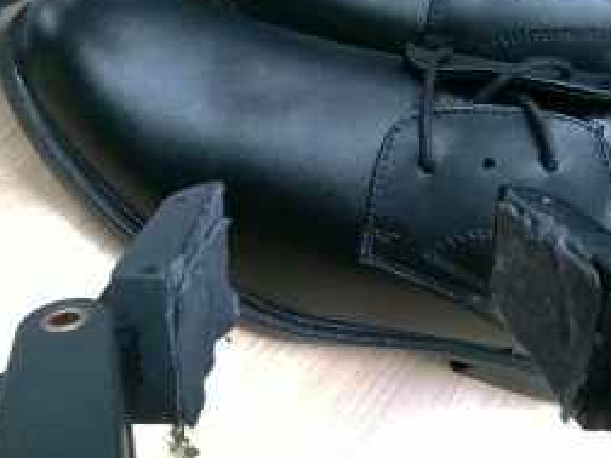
From where the camera is, is the spot at pixel 144,110 the more distant one compared to the spot at pixel 391,359?

No

From where the camera is, is the spot at pixel 151,345 the more distant one compared to the spot at pixel 330,454?

No

From where the camera is, is the spot at pixel 483,308 the more distant one compared to the spot at pixel 551,323?

Yes

For the log: distance between the spot at pixel 151,345 and the spot at pixel 144,110? Report lengths in centimeters.

~10.9 cm

Quick one: depth of the spot at pixel 522,54? Report lengths in centimeters.

~19.6 cm

Taking depth into account, what's the distance between the spot at pixel 330,454 and the spot at pixel 551,323? Report lengths in centimeters.

~12.6 cm

